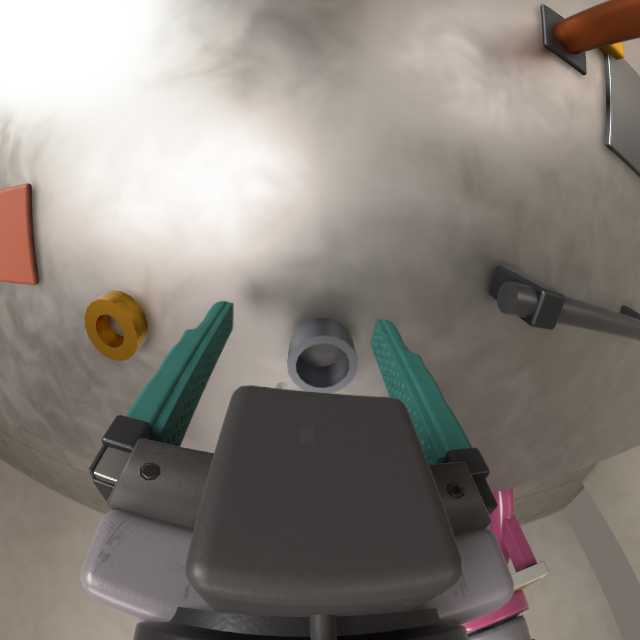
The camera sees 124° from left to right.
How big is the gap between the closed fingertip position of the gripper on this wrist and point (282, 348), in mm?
51

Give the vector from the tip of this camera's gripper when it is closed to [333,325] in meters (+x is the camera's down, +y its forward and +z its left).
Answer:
(0.001, 0.026, -0.018)

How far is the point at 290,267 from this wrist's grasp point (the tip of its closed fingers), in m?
0.04

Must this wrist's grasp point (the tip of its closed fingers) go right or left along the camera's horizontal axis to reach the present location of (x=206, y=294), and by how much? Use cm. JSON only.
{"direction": "left", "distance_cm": 6.9}

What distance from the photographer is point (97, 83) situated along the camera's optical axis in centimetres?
11.9

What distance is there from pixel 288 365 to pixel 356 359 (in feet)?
0.14

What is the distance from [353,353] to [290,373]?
0.141 feet

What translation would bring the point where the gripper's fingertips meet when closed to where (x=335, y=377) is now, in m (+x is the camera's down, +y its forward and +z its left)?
(0.038, 0.034, -0.020)

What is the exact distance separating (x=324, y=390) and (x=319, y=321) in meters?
0.05

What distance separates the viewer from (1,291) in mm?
178

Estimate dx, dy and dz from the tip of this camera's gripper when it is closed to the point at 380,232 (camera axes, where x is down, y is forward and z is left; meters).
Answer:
(-0.057, 0.011, -0.047)

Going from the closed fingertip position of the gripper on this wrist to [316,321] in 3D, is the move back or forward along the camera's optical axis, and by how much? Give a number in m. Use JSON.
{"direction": "forward", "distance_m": 0.030}

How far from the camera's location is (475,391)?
239 mm

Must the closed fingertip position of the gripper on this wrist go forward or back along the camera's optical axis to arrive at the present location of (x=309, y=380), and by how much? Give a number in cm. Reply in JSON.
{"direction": "forward", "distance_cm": 3.1}

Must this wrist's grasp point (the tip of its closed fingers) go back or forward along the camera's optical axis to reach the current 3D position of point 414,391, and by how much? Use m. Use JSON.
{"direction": "back", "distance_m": 0.060}

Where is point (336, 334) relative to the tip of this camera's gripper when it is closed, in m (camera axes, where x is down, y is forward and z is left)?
(0.007, 0.016, -0.019)

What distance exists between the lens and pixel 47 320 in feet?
0.64

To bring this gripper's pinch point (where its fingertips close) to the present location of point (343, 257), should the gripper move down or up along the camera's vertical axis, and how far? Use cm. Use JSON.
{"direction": "up", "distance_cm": 4.2}

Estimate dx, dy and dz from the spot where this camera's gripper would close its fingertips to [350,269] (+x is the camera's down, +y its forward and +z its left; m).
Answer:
(-0.035, 0.021, -0.029)

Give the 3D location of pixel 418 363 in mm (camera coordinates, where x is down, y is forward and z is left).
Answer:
(20, 127, -44)
